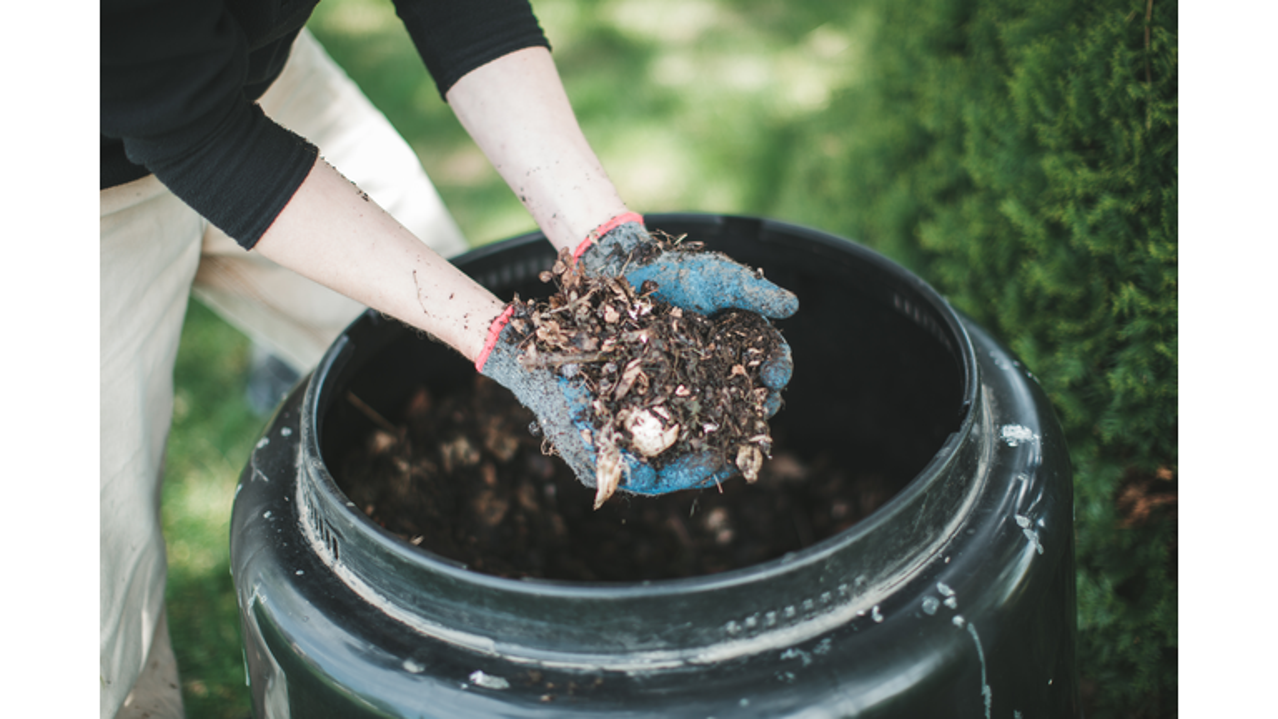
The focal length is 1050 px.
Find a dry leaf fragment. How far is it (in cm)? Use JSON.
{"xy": [606, 466], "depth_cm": 74.2}
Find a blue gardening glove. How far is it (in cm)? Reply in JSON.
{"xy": [574, 426], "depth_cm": 77.7}
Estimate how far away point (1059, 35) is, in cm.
103.2
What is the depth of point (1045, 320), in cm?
109.2
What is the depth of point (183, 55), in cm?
68.6
